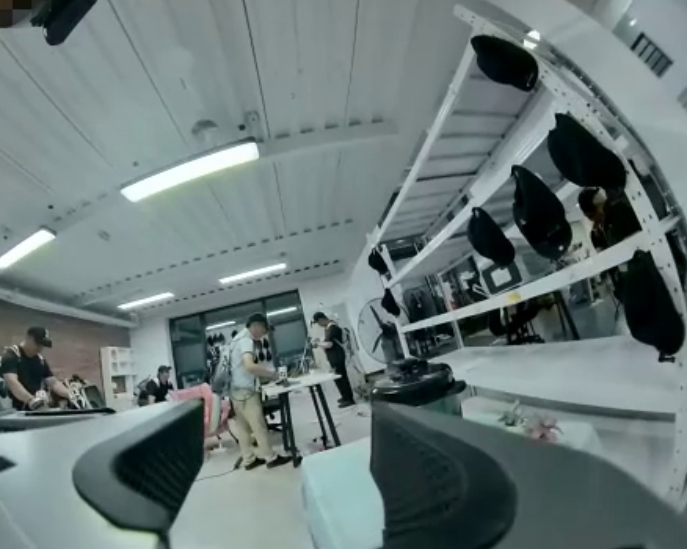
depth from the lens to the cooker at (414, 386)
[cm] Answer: Along the camera's viewing axis, the cooker at (414, 386) is 58.4 cm out.
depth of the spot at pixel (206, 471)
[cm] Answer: Along the camera's viewing axis, the spot at pixel (206, 471) is 171.4 cm out.
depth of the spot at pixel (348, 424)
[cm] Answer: Along the camera's viewing axis, the spot at pixel (348, 424) is 273.9 cm out.
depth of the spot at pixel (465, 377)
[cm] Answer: Along the camera's viewing axis, the spot at pixel (465, 377) is 133.8 cm out.
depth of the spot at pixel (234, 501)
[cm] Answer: Along the camera's viewing axis, the spot at pixel (234, 501) is 123.7 cm out.
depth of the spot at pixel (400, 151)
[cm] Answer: Along the camera's viewing axis, the spot at pixel (400, 151) is 275.5 cm out.
